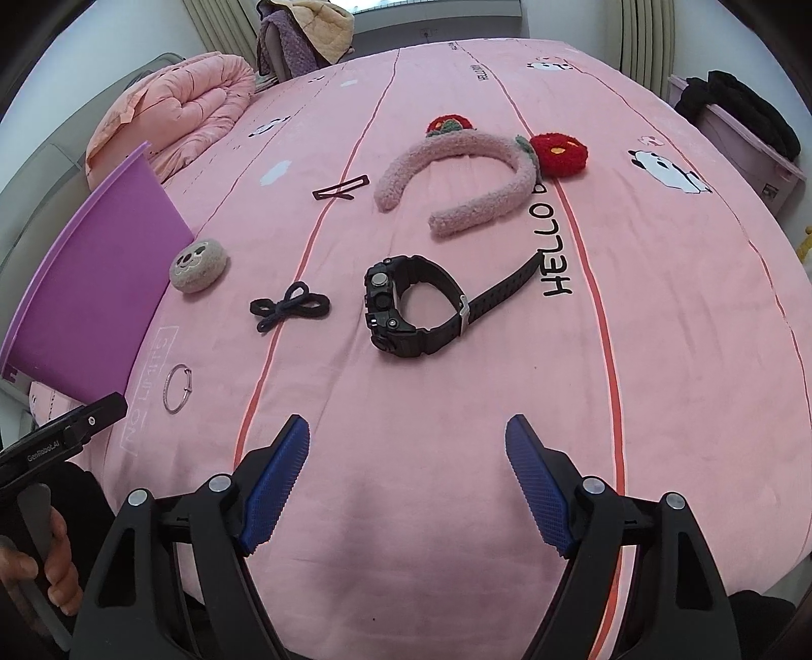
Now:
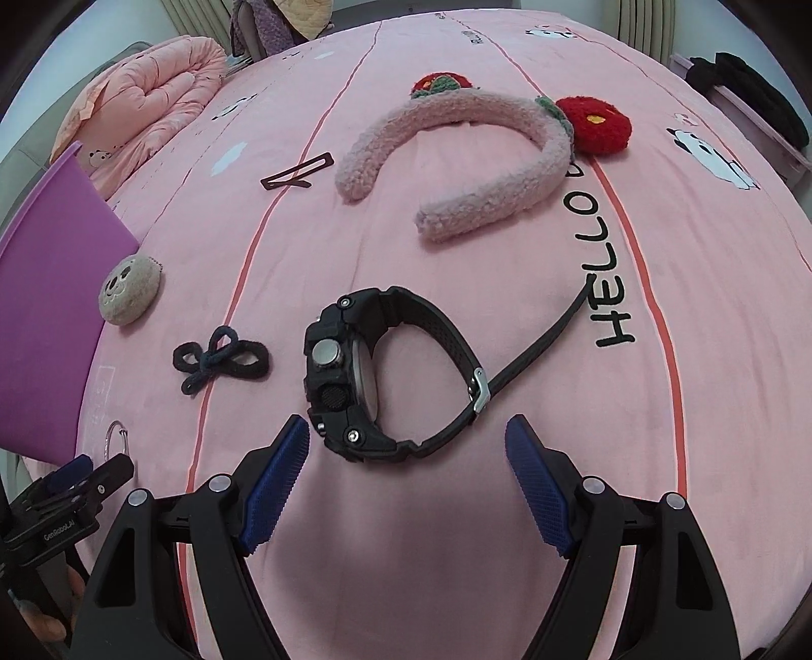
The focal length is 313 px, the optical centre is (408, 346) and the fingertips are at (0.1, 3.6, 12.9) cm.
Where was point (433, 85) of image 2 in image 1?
[443, 126]
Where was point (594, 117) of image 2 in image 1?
[556, 148]
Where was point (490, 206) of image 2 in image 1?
[475, 213]
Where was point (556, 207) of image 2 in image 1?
[523, 214]
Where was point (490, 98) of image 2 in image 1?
[483, 137]
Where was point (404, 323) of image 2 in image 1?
[421, 282]
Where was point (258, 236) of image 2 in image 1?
[315, 231]
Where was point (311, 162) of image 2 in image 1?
[352, 181]
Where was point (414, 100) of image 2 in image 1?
[428, 138]
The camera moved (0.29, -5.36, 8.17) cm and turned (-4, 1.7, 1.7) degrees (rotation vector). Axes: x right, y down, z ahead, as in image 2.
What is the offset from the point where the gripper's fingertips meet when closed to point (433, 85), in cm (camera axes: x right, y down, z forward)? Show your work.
Same point in image 1: (443, 126)
Lens distortion: too large to triangulate
Depth by eye ~ 19.1 cm
Right of the camera ~ 2.1 cm
Down from the camera ~ -21.7 cm
From the fingertips = (right, down, depth) - fingertips = (2.1, -21.7, 19.1) - (0.1, 3.6, 12.9) = (2.0, -25.3, 6.2) cm
Between the fingers? no
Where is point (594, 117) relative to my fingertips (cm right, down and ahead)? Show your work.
Same point in image 1: (556, 148)
Lens distortion: too large to triangulate
Depth by eye ~ 14.6 cm
Right of the camera ~ 13.2 cm
Down from the camera ~ -16.3 cm
From the fingertips = (right, down, depth) - fingertips = (13.2, -16.3, 14.6) - (0.1, 3.6, 12.9) = (13.1, -19.9, 1.7) cm
Between the fingers? no
